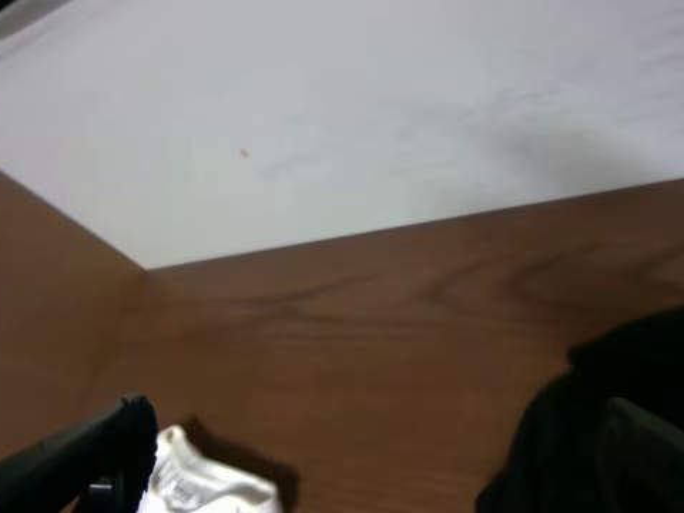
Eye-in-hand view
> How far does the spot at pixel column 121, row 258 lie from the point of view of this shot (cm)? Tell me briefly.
77.4 centimetres or so.
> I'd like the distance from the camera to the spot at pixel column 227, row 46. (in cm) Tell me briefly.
About 41.2 centimetres from the camera.
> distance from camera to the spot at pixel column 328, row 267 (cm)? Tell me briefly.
Roughly 60.0 centimetres.
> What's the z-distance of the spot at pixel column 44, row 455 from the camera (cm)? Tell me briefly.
Estimated at 7.1 centimetres.
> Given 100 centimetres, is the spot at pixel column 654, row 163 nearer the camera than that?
yes
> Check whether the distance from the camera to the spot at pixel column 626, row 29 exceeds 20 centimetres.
yes
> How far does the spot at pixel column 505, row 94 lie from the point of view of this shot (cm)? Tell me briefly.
The depth is 39.6 centimetres.
